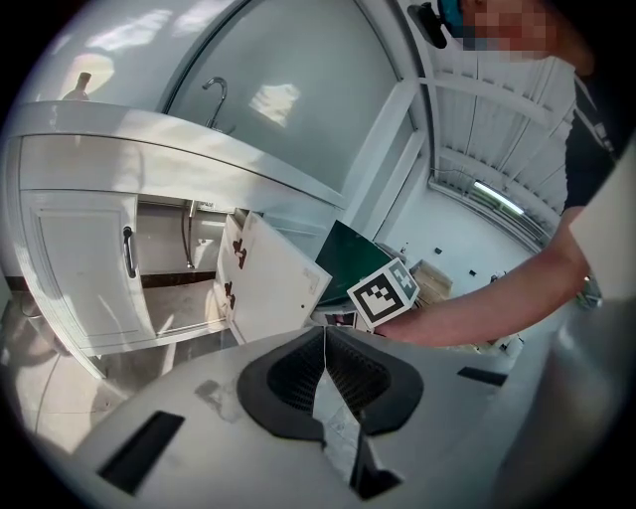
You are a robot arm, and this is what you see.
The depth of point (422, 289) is 152 cm.
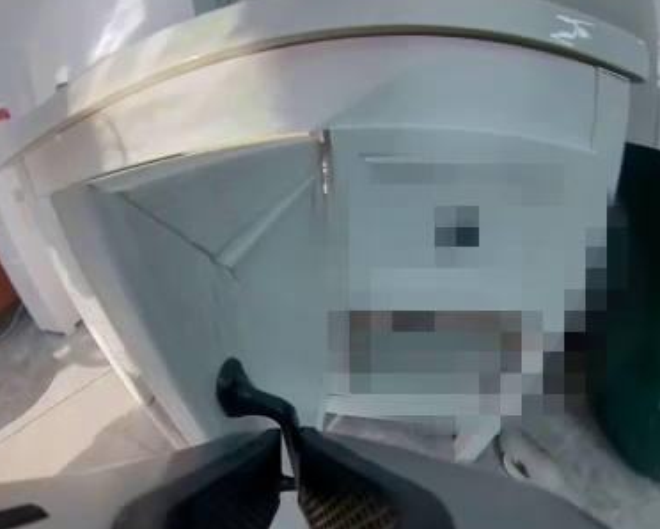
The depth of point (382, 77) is 24 cm.
